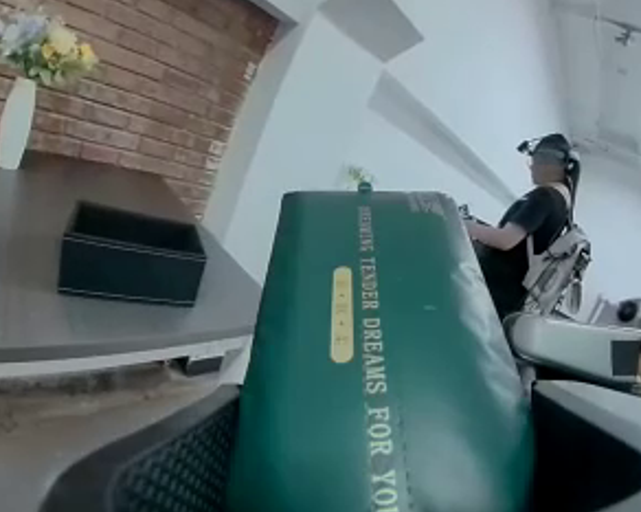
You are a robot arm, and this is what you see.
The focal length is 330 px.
- Please compute the straight-line distance between the packet at pixel 369,392 and the box at pixel 130,256.
- Somewhere around 45.5 cm.
- At what distance from the camera does the box at pixel 130,256 appear?
- The depth is 44.4 cm.
- Find the distance between the surface at 426,361 and the camera.
- It's about 8.6 cm away.
- What's the camera's distance to the surface at 611,146?
- Roughly 349.7 cm.
